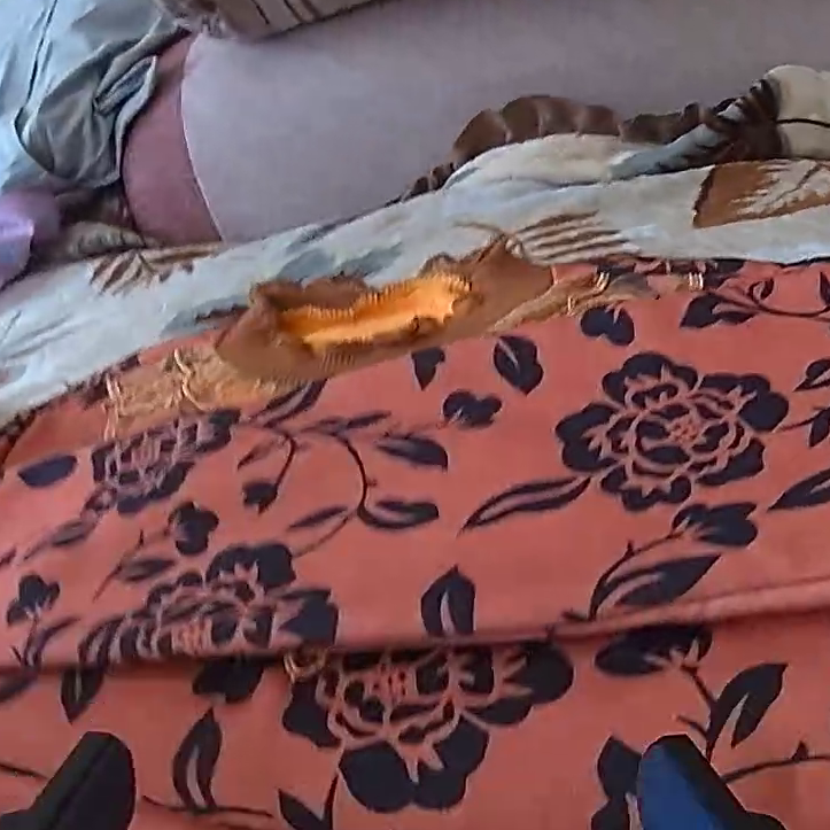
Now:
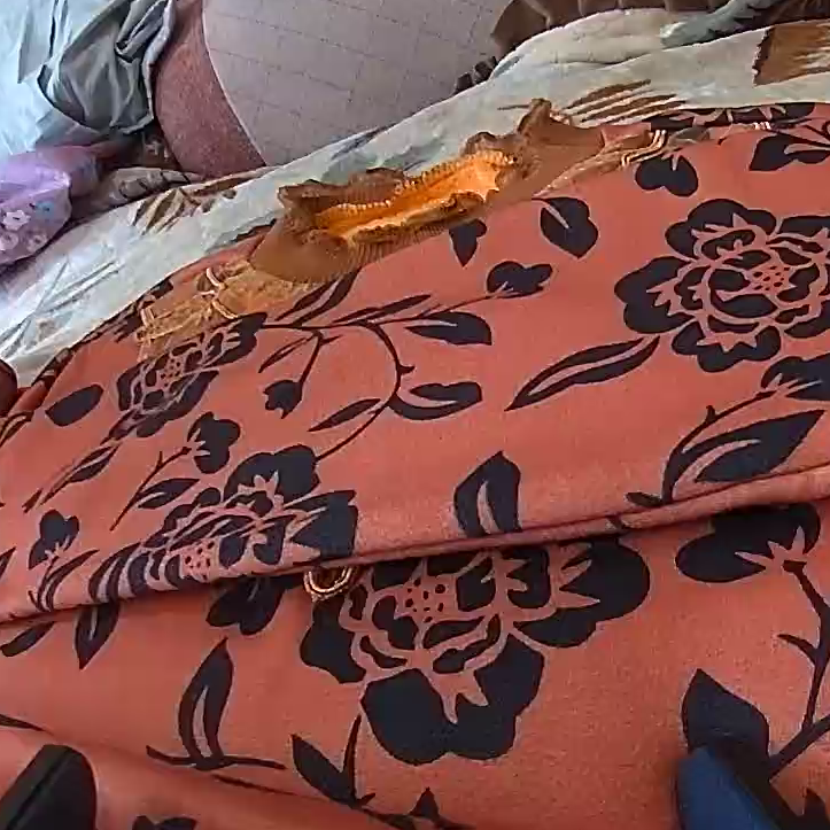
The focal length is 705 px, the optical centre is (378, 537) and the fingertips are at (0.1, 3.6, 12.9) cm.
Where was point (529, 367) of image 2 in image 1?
[480, 493]
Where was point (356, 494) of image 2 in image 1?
[332, 592]
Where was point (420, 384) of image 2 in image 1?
[384, 498]
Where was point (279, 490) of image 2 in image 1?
[259, 581]
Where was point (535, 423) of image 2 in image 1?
[484, 544]
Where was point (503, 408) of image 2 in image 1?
[457, 528]
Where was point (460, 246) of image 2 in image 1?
[421, 370]
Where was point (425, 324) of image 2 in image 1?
[389, 443]
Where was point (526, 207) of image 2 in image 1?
[482, 340]
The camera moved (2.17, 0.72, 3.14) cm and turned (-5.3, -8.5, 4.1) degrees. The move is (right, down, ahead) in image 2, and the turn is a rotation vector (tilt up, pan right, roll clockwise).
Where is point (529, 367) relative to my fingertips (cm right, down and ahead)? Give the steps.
Same point in image 1: (480, 493)
Lens distortion: too large to triangulate
Estimated depth ≈ 16.8 cm
Right of the camera ≈ 3.7 cm
Down from the camera ≈ -4.2 cm
Offset = (right, down, depth) − fingertips = (3.7, -4.2, 16.8) − (0.1, 3.6, 12.9) = (3.6, -7.8, 3.9) cm
Is that point where the fingertips would close? no
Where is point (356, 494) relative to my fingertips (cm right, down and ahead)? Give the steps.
Same point in image 1: (332, 592)
Lens distortion: small
With the camera's turn undone = (332, 592) rotated by (5.3, 8.5, -4.1) degrees = (438, 526)
Disparity in x = 438 − 356 = 82 px
Pixels from centre = 438 − 378 = 60 px
Depth = (focal length × move right − pixels from centre × move ahead) ÷ disparity = (705 × 2.17 − 60 × 3.14) ÷ 82 = (1529.85 − 188.4) ÷ 82 = 1341.45 ÷ 82 = 16.4 cm
Right of the camera = (x − centre x) × depth ÷ focal length = (356 − 378) × 16.4 ÷ 705 = -0.5 cm
Down from the camera = (y − centre y) × depth ÷ focal length = (494 − 537) × 16.4 ÷ 705 = -1.0 cm
Offset = (right, down, depth) − fingertips = (-0.5, -1.0, 16.4) − (0.1, 3.6, 12.9) = (-0.6, -4.6, 3.5) cm
Is that point where the fingertips would close? no
